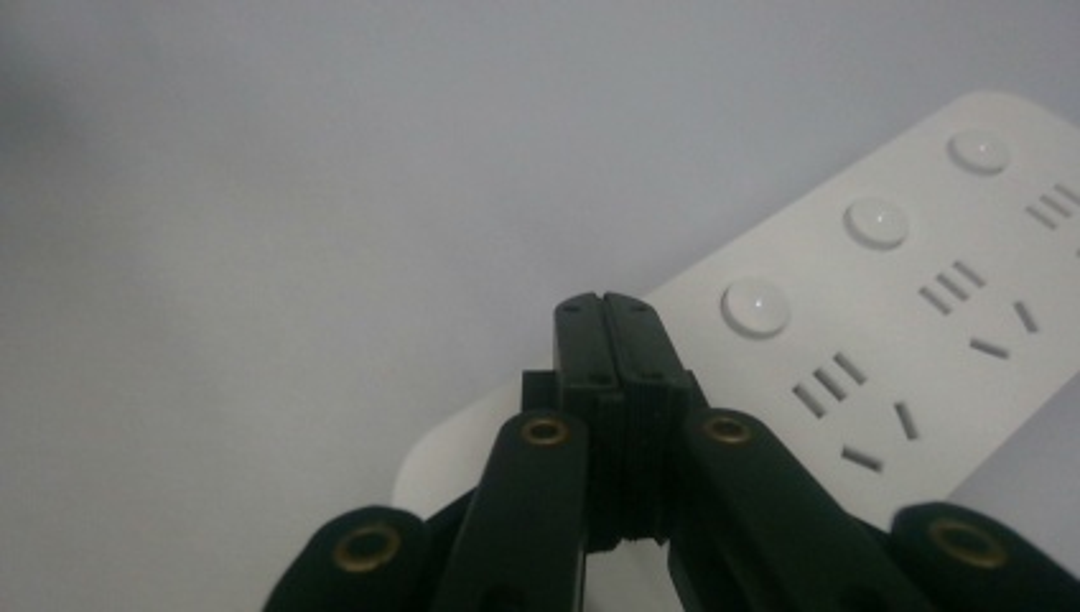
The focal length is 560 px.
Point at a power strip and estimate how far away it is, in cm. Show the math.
Pixel: (872, 325)
Edges: (835, 176), (1003, 441)
Size in the image = √((1003 - 835)² + (441 - 176)²) = 314 px
Physical size ≈ 7.2 cm
Depth = focal length · physical size / size in the image = 560 · 7.2 / 314 = 12.8 cm
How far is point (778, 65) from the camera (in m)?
0.218
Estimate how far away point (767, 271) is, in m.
0.131
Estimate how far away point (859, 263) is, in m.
0.132
